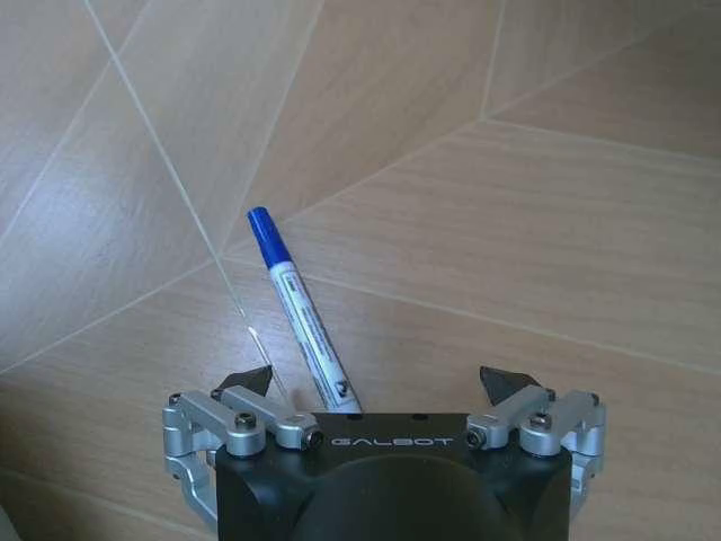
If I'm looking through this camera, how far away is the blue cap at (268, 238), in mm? Roughly 295 mm from the viewpoint.
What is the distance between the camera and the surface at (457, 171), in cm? Its depth is about 32.0 cm.
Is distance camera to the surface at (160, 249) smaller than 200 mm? no
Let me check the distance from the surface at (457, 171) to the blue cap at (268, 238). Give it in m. Estimated: 0.144 m.
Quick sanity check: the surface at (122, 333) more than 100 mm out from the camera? yes
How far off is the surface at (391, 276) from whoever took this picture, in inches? Estimated at 11.7 in.
